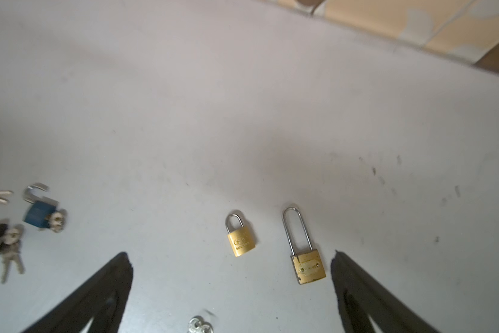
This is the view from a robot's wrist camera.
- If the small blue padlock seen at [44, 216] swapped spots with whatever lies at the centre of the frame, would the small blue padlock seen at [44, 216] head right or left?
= right
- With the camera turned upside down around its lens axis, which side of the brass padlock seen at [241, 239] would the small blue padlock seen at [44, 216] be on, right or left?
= right
